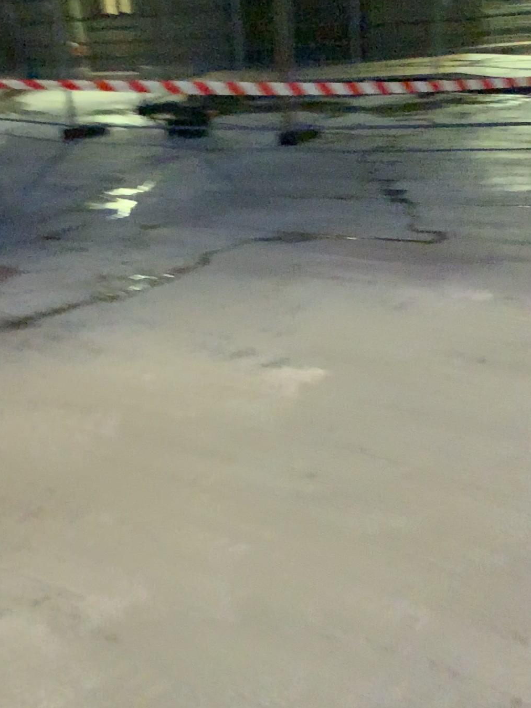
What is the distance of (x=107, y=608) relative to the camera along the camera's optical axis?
220 centimetres

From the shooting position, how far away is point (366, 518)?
2.49 metres

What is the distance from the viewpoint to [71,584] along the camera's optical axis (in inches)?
90.9

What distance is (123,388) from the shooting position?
3541mm

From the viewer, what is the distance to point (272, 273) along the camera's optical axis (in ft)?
16.3

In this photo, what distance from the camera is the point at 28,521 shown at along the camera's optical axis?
2.63 metres

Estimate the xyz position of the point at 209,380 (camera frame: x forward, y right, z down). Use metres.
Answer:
(3.55, -0.24, 0.11)

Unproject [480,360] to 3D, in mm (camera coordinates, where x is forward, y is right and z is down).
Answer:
(3546, 915, 28)

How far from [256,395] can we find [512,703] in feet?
5.79

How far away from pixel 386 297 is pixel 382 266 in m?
0.59

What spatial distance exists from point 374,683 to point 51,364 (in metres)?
2.42

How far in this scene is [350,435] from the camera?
3.00 m

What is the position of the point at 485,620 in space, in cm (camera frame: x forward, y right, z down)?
(204, 53, 64)

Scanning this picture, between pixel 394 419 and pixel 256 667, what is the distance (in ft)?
4.35

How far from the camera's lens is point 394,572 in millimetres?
2235

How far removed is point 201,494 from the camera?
269 centimetres
